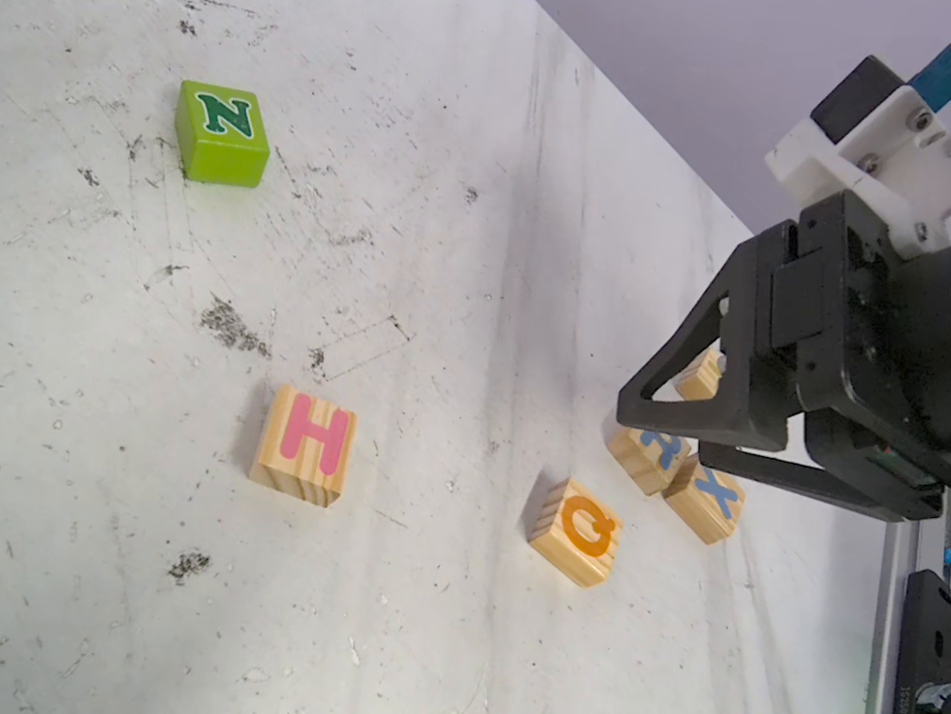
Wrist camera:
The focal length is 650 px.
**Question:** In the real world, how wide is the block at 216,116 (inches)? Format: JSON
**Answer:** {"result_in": 1.3}

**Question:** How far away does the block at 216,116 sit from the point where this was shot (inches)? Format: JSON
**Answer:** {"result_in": 9.7}

